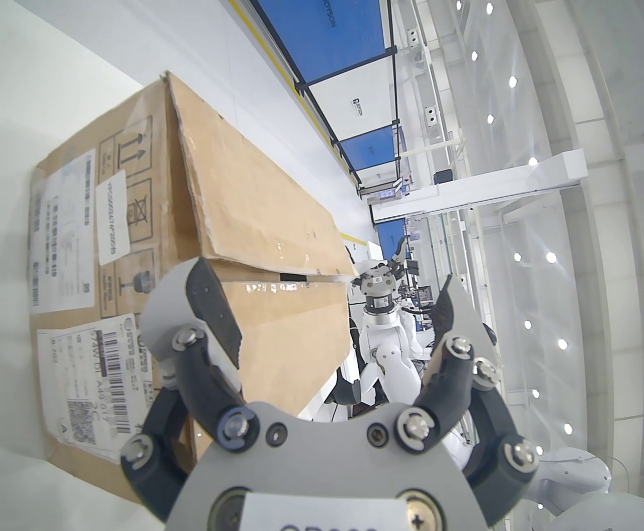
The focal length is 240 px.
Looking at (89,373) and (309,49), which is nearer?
(89,373)

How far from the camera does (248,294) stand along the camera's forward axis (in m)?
0.164

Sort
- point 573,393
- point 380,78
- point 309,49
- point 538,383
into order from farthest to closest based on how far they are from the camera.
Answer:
point 538,383, point 573,393, point 380,78, point 309,49

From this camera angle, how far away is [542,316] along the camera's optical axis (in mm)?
5096

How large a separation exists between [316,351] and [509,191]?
19.620 ft

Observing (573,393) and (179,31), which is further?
(573,393)

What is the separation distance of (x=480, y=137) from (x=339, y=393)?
20.191 feet

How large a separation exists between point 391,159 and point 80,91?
4959 mm

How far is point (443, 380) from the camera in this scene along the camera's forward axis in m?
0.071

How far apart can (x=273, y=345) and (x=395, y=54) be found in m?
3.167

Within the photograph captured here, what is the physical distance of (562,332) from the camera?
4610 mm

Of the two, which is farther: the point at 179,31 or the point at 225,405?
the point at 179,31

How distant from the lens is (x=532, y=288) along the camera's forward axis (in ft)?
17.610

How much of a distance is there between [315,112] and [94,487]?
11.953ft

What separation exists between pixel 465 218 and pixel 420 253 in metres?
1.407

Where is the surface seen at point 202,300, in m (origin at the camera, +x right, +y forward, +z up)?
(-0.049, 0.094, -0.014)

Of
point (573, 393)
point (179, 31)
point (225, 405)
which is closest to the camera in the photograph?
point (225, 405)

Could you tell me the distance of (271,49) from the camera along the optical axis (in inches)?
81.67

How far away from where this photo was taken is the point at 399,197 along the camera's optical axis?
5621 millimetres

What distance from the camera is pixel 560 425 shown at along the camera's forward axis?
474.6 cm

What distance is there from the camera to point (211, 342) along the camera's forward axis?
8.2cm

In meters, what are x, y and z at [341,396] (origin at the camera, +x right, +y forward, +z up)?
(0.117, 1.882, -1.040)

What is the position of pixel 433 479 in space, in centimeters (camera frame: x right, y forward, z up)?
(2.3, 5.0, -4.7)
